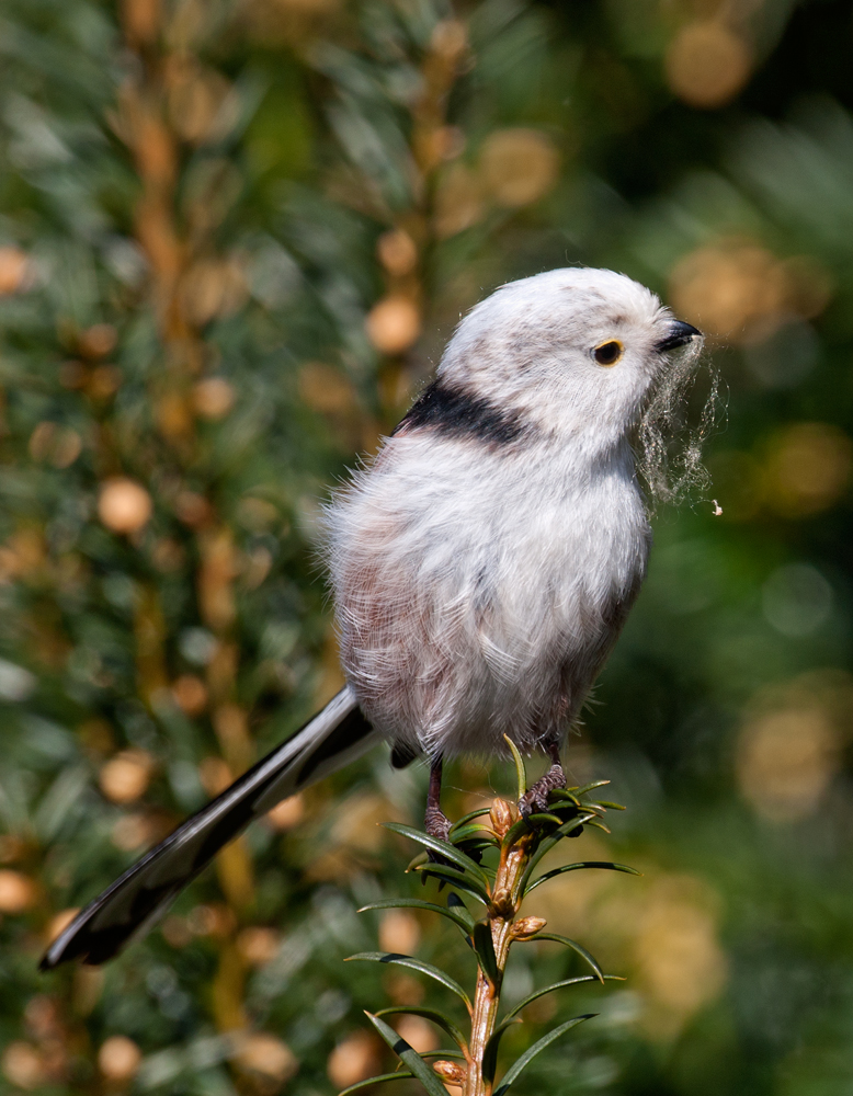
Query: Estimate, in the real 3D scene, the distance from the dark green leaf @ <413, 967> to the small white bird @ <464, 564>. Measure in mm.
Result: ~85 millimeters
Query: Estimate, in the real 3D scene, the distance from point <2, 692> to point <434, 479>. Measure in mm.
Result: ~86 millimeters
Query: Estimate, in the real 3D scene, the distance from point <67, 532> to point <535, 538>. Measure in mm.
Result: ~84 millimeters
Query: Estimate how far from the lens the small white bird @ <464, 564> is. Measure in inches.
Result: ~11.6 inches
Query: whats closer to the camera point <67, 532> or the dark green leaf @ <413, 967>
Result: the dark green leaf @ <413, 967>
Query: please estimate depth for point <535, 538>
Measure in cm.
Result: ~29.4 centimeters
